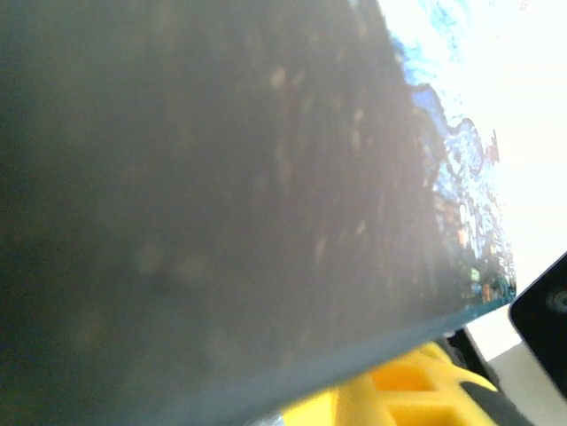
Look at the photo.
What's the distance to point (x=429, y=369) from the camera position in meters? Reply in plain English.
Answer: From the viewpoint of this photo, point (x=429, y=369) is 0.067 meters away.
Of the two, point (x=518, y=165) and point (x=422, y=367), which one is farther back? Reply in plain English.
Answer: Of point (x=518, y=165) and point (x=422, y=367), the more distant from the viewpoint is point (x=518, y=165).
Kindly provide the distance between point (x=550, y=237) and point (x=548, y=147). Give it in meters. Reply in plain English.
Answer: The direct distance between point (x=550, y=237) and point (x=548, y=147) works out to 0.134 meters.
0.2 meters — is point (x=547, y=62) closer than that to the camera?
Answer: No
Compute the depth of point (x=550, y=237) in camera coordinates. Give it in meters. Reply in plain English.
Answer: Point (x=550, y=237) appears at a camera distance of 0.507 meters.
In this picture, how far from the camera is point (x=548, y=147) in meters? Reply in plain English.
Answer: The camera depth at point (x=548, y=147) is 0.518 meters.
